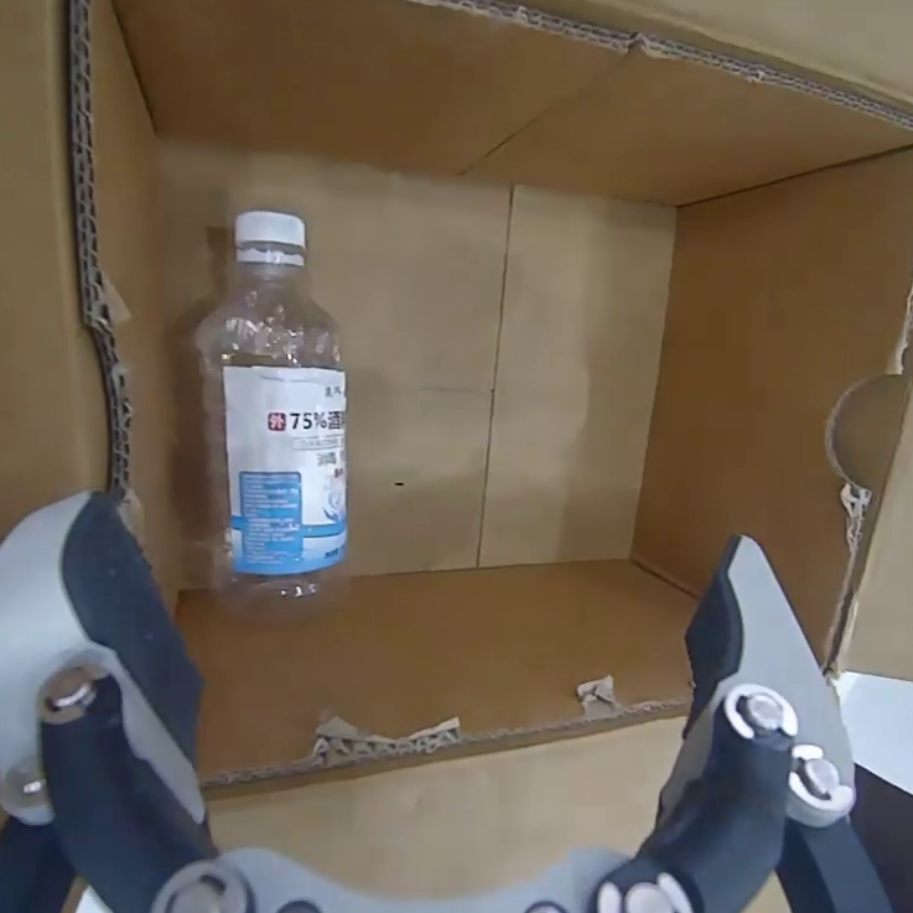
Width of the bottle seen at 270,351 greater than 10 cm?

No.

Not the length, the width: how wide is the blue-and-white label seen at 281,414, in cm? Round it.

Around 5 cm.

Please report the distance between the lens and the cardboard box seen at 551,105. Report lengths in cm. Round it.

Around 21 cm.

